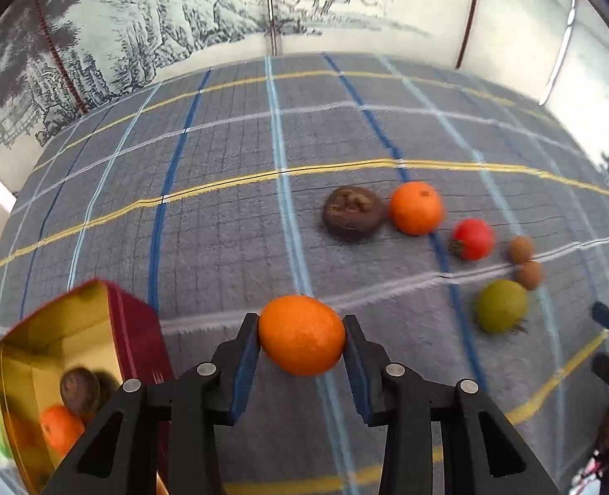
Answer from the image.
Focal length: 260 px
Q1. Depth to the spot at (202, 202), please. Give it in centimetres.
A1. Approximately 18.9 centimetres

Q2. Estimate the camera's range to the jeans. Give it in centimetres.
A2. I can't spot any jeans.

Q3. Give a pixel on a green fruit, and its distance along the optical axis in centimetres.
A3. (502, 306), 11.5 centimetres

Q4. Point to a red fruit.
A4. (474, 239)

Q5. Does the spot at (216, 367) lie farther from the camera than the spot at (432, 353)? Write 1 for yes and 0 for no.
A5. 0

